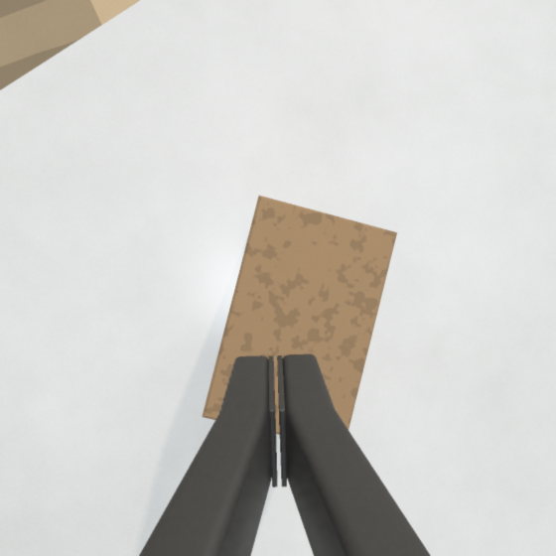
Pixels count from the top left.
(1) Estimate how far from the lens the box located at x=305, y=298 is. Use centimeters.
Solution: The box located at x=305, y=298 sits about 13.2 cm away.
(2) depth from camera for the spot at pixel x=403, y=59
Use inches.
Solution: Roughly 8.1 in.
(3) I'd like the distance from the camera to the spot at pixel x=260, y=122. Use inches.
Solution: Depth: 7.8 in.
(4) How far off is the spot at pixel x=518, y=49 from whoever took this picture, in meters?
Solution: Approximately 0.209 m.
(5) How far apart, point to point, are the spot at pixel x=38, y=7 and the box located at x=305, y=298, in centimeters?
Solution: About 17.4 cm.
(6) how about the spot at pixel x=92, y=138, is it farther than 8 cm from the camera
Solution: yes
